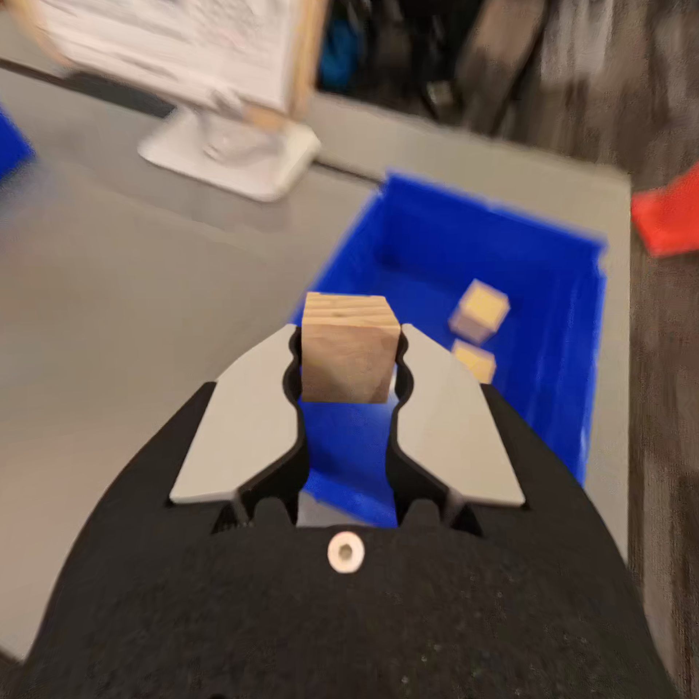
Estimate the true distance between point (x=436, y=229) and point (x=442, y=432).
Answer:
0.291 meters.
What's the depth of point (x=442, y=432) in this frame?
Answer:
0.076 meters.
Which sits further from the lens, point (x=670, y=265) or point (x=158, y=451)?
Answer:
Point (x=670, y=265).
